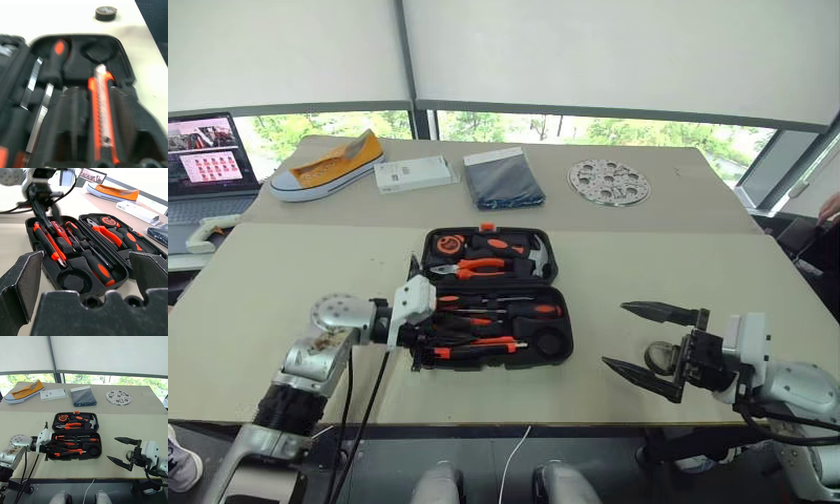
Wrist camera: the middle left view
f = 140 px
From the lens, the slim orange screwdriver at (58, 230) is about 32.4 centimeters away.
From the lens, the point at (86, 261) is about 27.4 centimeters away.
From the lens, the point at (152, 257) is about 7.7 centimeters away.
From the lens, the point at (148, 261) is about 7.8 centimeters away.
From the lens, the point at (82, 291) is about 22.1 centimeters away.
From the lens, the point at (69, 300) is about 4.9 centimeters away.
